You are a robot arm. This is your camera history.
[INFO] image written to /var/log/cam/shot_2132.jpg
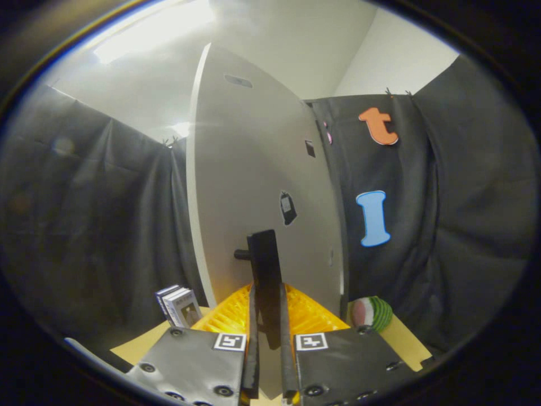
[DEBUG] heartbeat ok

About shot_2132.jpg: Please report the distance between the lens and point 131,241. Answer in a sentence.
It's 71.2 cm away.
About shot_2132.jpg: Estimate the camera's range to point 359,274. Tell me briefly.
Depth: 72.7 cm.
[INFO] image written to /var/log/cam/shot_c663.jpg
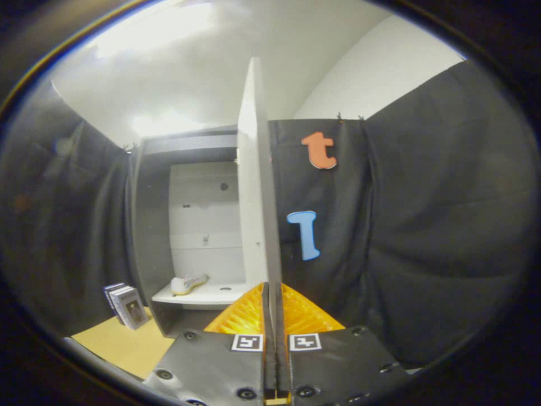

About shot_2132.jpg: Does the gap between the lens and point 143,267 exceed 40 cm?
yes
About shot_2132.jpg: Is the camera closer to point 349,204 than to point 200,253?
no
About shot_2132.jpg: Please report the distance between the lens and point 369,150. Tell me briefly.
69.3 cm.
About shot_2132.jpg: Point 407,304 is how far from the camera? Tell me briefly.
54.5 cm.
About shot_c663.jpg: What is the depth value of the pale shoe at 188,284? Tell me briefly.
Roughly 49.0 cm.
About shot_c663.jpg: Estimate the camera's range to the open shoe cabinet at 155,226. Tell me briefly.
Looks like 55.3 cm.
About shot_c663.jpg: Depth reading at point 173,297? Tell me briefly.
Somewhere near 44.0 cm.
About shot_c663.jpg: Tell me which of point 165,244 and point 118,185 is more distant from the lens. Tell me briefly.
Farther: point 118,185
